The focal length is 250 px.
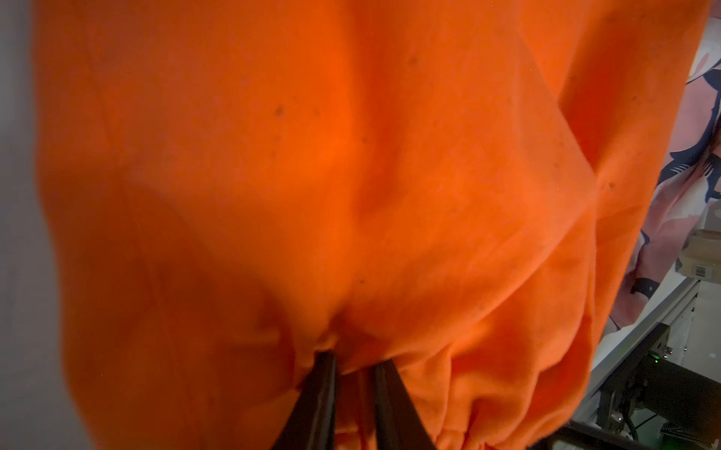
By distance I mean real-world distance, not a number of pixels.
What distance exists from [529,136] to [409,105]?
0.138 ft

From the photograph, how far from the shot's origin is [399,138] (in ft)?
0.212

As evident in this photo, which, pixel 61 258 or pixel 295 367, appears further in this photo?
pixel 295 367

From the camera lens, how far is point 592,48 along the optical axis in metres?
0.092

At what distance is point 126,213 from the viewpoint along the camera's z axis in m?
0.065

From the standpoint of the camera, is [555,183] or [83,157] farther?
[555,183]

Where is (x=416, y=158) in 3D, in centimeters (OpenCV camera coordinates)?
(1.6, -1.5, 6.6)

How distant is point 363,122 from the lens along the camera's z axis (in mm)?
64

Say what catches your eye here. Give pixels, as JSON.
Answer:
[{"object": "pink patterned shorts", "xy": [683, 176]}]

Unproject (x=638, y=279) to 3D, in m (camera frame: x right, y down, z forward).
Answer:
(0.285, 0.056, 0.255)

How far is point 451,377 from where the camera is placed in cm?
10.9

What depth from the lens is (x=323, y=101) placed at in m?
0.061

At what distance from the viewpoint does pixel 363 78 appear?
0.061 m

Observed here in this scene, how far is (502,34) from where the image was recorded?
61 millimetres

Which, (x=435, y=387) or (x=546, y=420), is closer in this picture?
(x=435, y=387)

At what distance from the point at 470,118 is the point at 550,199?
1.60 inches

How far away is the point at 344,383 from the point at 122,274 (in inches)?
2.90

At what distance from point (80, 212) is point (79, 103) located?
2.4cm
